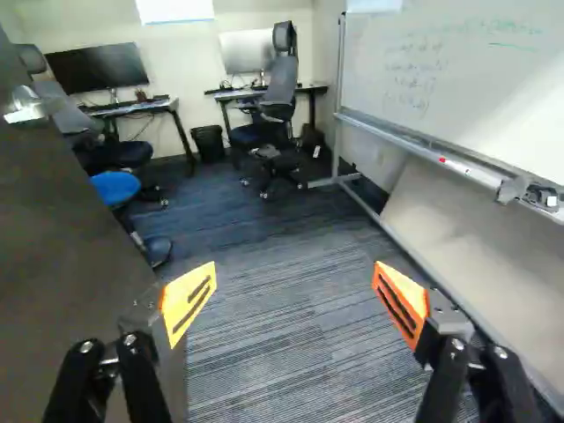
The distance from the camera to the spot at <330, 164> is 249.5 centimetres.
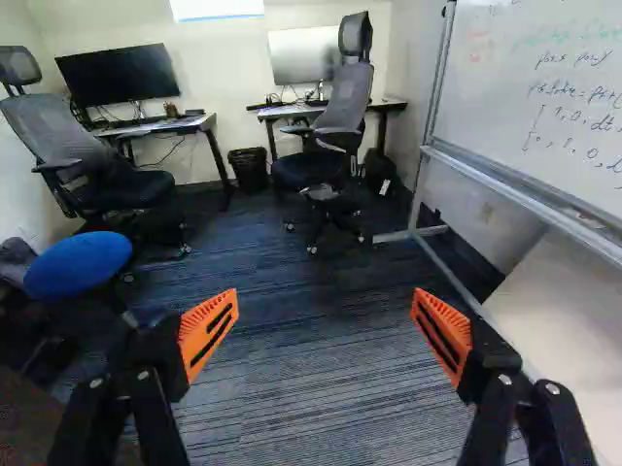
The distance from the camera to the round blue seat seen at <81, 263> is 78.7 centimetres.
